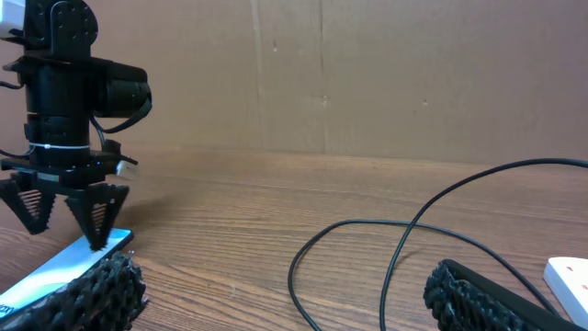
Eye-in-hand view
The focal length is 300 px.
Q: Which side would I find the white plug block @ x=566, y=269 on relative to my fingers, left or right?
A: Right for the white plug block @ x=566, y=269.
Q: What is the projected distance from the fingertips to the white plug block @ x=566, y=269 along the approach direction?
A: Close to 0.148 metres.
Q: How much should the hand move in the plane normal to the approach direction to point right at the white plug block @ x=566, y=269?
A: Move 0.265 metres to the right and 0.141 metres down.
